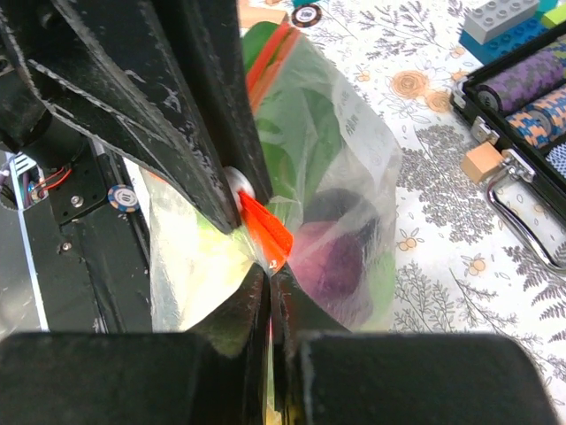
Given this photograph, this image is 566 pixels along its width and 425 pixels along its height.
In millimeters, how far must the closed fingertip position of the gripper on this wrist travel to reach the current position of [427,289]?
243

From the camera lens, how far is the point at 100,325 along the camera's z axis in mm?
383

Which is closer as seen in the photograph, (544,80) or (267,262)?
(267,262)

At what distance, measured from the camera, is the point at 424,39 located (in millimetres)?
453

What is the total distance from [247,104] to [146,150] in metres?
0.043

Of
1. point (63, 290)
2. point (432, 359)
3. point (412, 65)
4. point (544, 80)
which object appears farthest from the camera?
point (412, 65)

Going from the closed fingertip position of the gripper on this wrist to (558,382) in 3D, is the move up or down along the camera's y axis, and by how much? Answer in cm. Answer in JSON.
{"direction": "down", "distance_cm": 11.3}

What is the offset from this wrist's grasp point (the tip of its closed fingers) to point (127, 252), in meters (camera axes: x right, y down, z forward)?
(-0.165, 0.024, 0.263)

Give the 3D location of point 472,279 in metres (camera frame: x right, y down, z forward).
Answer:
(0.168, 0.059, 0.341)

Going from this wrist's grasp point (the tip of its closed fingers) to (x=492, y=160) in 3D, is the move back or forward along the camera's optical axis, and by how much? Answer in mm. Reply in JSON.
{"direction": "forward", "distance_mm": 206}

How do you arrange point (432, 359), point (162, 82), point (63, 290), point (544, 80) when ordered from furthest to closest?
point (63, 290) → point (544, 80) → point (162, 82) → point (432, 359)

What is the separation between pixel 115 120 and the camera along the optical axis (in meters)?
0.132

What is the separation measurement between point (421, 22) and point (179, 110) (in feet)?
1.498

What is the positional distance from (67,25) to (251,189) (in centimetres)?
7.1

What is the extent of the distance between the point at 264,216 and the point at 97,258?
358 millimetres

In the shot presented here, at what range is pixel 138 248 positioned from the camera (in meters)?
0.412

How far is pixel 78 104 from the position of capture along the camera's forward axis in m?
0.130

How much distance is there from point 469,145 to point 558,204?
100 millimetres

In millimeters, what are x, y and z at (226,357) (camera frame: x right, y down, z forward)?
(-6, 16, 41)

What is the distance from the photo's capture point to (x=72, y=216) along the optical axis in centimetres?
43.7

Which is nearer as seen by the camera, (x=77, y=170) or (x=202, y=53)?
(x=202, y=53)

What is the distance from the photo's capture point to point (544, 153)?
0.348 metres

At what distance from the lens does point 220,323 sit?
0.081 metres

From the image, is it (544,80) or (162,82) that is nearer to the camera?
(162,82)

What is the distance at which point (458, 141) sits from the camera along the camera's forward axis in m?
0.395

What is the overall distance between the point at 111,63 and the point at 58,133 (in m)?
0.412

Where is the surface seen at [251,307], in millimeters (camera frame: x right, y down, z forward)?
(-8, 23, 92)
